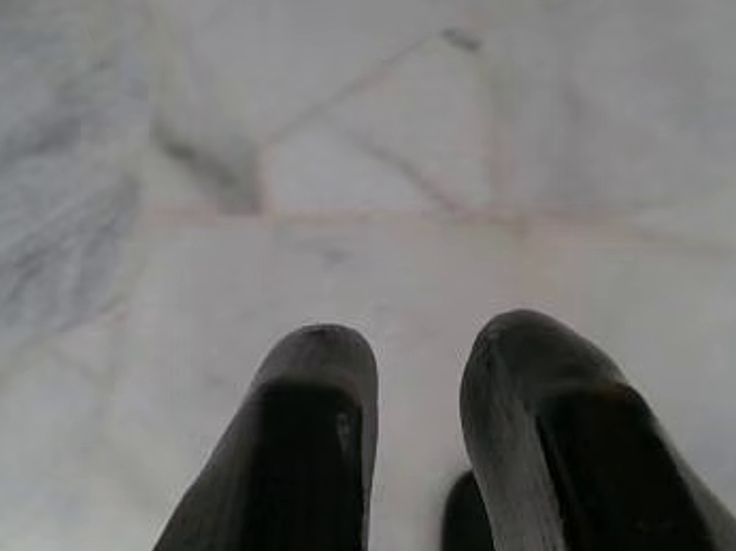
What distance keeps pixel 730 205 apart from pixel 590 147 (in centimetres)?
12.6

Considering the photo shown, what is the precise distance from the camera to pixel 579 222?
0.725 meters

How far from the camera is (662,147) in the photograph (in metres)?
0.747

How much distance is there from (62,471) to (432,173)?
0.393 m

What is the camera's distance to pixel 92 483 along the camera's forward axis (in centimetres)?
69.6

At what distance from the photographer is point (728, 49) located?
0.791 metres

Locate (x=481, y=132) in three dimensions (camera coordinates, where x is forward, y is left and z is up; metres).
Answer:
(0.747, -0.097, 0.122)

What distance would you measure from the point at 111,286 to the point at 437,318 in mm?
275

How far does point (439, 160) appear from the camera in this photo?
741mm

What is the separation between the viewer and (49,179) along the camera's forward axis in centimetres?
75.0

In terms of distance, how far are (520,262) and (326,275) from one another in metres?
0.161

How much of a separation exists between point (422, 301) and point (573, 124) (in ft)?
0.671

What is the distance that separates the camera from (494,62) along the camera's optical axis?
2.526 ft

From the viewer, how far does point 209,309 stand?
2.365 feet

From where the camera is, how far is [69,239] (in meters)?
0.737

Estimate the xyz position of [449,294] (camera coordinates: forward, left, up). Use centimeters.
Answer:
(71.4, -6.7, -1.6)

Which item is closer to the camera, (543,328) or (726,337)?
(543,328)

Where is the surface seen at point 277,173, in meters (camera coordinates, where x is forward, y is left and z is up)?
(0.744, 0.078, 0.087)

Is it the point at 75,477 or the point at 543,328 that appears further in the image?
the point at 75,477

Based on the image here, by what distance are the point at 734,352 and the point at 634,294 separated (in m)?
0.092
